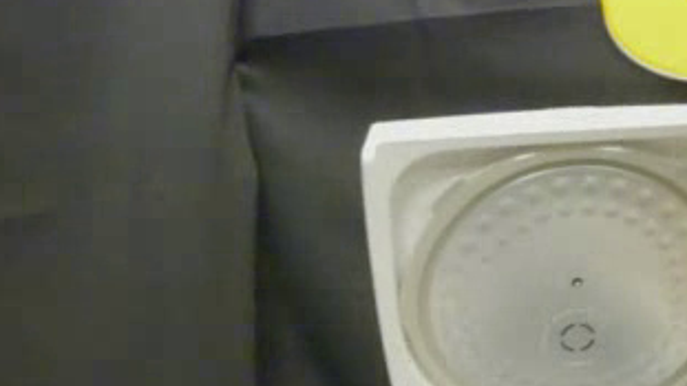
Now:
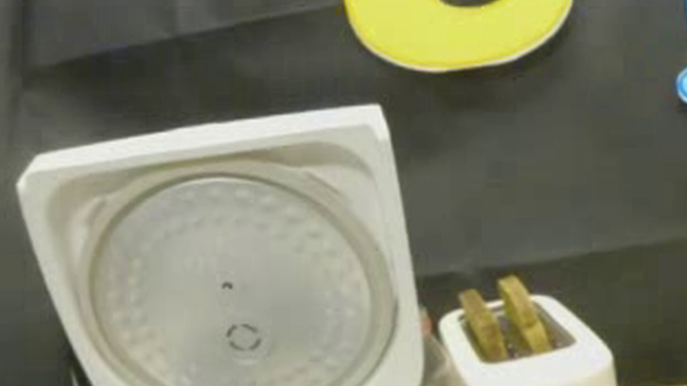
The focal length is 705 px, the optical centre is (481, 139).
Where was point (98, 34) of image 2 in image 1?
[329, 10]
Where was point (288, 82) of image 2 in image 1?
[537, 77]
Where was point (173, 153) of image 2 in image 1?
[549, 134]
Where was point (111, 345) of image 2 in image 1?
[425, 336]
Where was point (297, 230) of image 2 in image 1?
[667, 227]
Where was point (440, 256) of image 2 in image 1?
hidden
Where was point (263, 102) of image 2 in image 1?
[508, 96]
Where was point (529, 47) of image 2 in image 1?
out of view
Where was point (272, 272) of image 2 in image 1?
[627, 270]
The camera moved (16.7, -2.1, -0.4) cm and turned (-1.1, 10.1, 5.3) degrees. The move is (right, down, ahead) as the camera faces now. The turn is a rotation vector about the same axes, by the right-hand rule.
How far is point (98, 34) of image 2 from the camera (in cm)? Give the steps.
In image 1: (329, 10)
Lens distortion: too large to triangulate
Depth by eye ≈ 97.6 cm
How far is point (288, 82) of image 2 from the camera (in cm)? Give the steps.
In image 1: (537, 77)
Lens distortion: too large to triangulate
Depth by eye ≈ 95.1 cm
